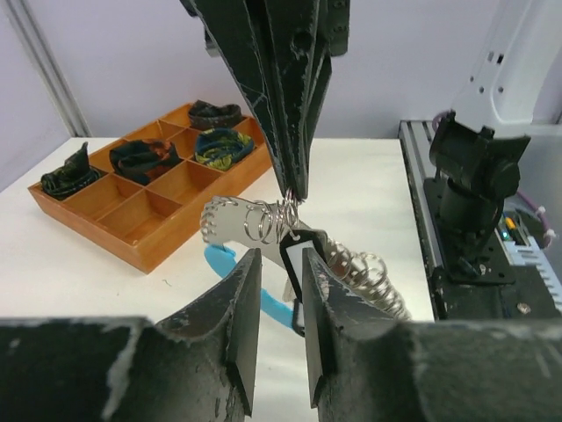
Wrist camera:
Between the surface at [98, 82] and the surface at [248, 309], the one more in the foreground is the surface at [248, 309].
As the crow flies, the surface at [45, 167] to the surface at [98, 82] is 212 millimetres.
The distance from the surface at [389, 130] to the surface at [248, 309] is 678 millimetres.
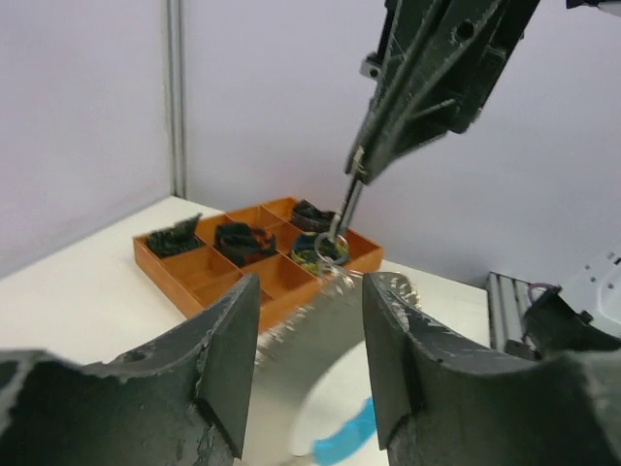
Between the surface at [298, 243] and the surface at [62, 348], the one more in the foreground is the surface at [62, 348].
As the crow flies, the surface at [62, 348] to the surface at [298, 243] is 355 millimetres.
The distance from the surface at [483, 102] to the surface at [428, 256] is 607 millimetres.
